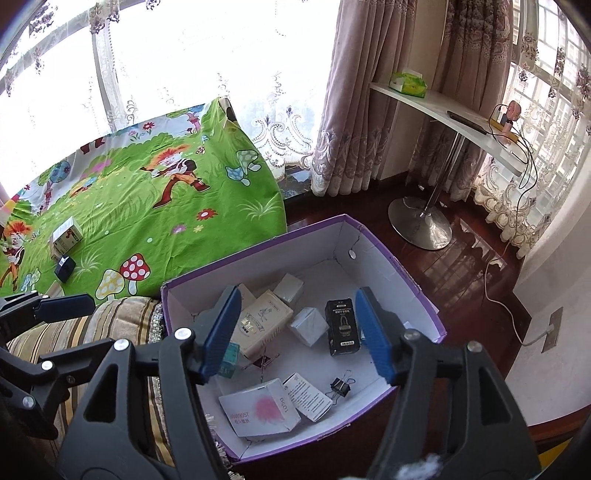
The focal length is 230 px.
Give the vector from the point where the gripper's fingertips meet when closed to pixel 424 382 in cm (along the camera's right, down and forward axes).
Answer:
(3.6, 0.9, -8.1)

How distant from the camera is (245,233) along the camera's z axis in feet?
1.087

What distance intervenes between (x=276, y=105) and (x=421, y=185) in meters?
1.170

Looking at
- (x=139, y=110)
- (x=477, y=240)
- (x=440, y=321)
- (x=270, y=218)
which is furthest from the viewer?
(x=477, y=240)

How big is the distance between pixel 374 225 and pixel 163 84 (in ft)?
3.899

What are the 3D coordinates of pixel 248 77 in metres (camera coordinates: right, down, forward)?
(-0.190, -0.572, 0.703)

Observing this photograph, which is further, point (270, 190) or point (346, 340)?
point (270, 190)

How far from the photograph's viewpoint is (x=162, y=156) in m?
0.504

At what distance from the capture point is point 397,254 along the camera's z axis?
1091 mm

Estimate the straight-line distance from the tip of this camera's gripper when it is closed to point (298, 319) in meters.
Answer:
0.213

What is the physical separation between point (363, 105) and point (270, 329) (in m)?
0.910

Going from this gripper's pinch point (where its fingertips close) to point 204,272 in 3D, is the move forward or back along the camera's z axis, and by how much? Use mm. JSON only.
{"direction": "forward", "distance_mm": 154}

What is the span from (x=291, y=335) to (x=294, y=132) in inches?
37.45

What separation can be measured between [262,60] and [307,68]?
0.651 feet

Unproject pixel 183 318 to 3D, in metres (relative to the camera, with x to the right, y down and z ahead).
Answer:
(-0.167, 0.128, 0.282)

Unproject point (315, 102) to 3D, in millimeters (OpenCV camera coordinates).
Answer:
(74, -581, 923)

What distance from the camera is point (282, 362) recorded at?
294 mm

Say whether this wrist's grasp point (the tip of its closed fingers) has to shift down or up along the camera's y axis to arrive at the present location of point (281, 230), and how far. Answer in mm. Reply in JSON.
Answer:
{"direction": "up", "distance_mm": 35}

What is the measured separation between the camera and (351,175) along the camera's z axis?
1119 millimetres

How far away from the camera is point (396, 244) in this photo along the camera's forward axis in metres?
1.134

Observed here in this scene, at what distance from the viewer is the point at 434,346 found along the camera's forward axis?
67mm

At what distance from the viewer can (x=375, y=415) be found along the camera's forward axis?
58.8cm

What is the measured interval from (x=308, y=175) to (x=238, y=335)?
107.7 cm

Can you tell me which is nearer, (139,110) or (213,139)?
(213,139)

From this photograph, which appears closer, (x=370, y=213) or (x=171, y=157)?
(x=171, y=157)

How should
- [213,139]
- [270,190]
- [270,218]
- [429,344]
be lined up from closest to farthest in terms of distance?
[429,344] < [270,218] < [270,190] < [213,139]

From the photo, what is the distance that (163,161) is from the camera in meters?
0.483
